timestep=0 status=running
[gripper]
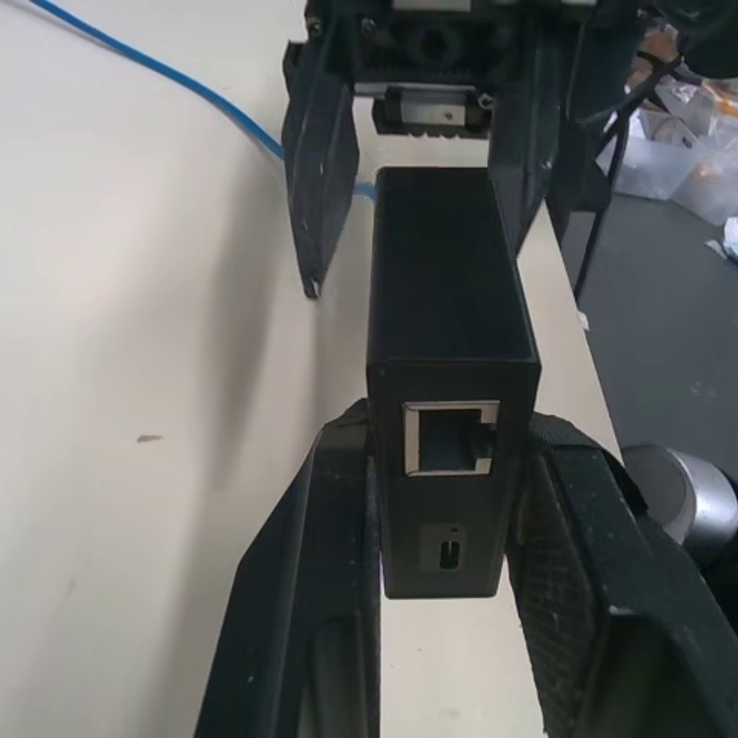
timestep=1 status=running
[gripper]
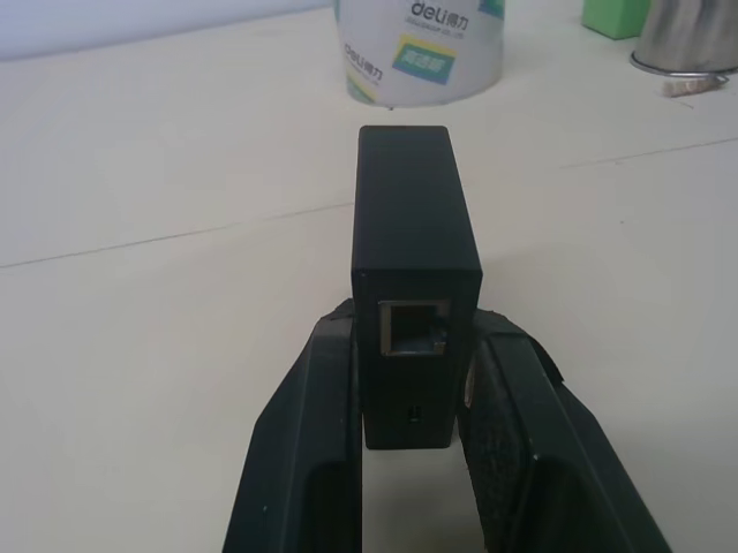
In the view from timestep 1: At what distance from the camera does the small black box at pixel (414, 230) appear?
7.8 centimetres
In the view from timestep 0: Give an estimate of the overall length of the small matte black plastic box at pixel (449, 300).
7.2 centimetres
